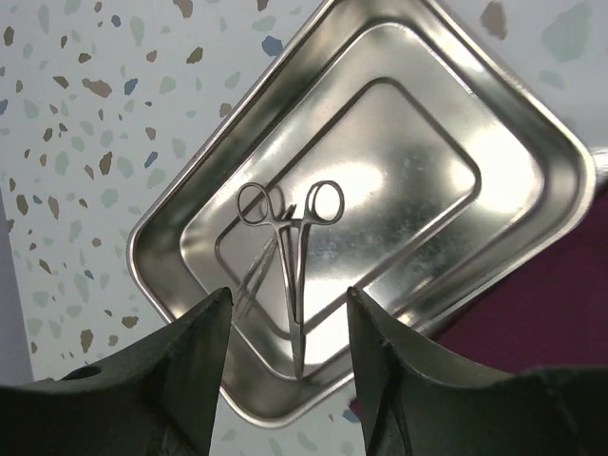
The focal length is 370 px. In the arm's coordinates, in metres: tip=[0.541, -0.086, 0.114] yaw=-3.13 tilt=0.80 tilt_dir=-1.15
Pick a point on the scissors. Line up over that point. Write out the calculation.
Scissors: pixel (294, 284)
Going straight down, the gripper lands at: (353, 251)
Offset right in the picture ≈ -0.040 m
Offset up in the picture ≈ -0.027 m
Picture right, in the arm's axes = (cos(yaw), sin(yaw)) = (cos(-3.13), sin(-3.13)) = (-1.000, -0.012)
Picture up, in the arm's axes = (-sin(yaw), cos(yaw)) = (0.012, -1.000)
Move = offset right * picture right + offset up * picture up = -0.040 * (-1.000, -0.012) + (-0.027) * (0.012, -1.000) = (0.040, 0.027) m
Target = tip + move = (0.541, -0.086) + (0.040, 0.027) = (0.581, -0.059) m
Distance to move = sqrt(0.040^2 + 0.027^2) = 0.048 m
Already lined up (within 0.02 m)? 0.048 >= 0.02, so no
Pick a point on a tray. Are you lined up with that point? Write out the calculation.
Tray: pixel (461, 176)
Going straight down, the gripper lands at: (353, 251)
Offset right in the picture ≈ 0.064 m
Offset up in the picture ≈ 0.048 m
Picture right, in the arm's axes = (cos(yaw), sin(yaw)) = (cos(-3.13), sin(-3.13)) = (-1.000, -0.012)
Picture up, in the arm's axes = (-sin(yaw), cos(yaw)) = (0.012, -1.000)
Move = offset right * picture right + offset up * picture up = 0.064 * (-1.000, -0.012) + 0.048 * (0.012, -1.000) = (-0.063, -0.049) m
Target = tip + move = (0.541, -0.086) + (-0.063, -0.049) = (0.478, -0.135) m
Distance to move = sqrt((-0.063)^2 + (-0.049)^2) = 0.080 m
Lined up (within 0.02 m)? 0.080 >= 0.02, so no
